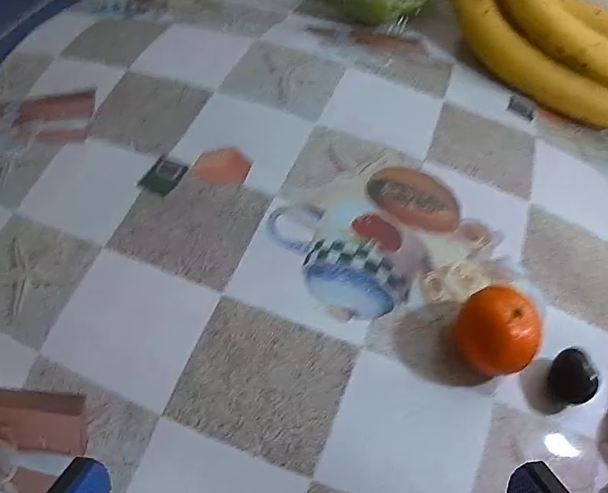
**Could you work out the distance between the surface at (334, 64) and the surface at (318, 113)? Report lengths in centimeters. Answer in JSON.**
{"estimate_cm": 5.3}

**what depth is the surface at (334, 64) at
Report lengths in centimeters. Answer in JSON.**
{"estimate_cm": 30.7}

**What distance is there between the surface at (325, 410) and the surface at (187, 410)? Report lengths in centimeters. Answer in JSON.**
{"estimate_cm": 5.7}

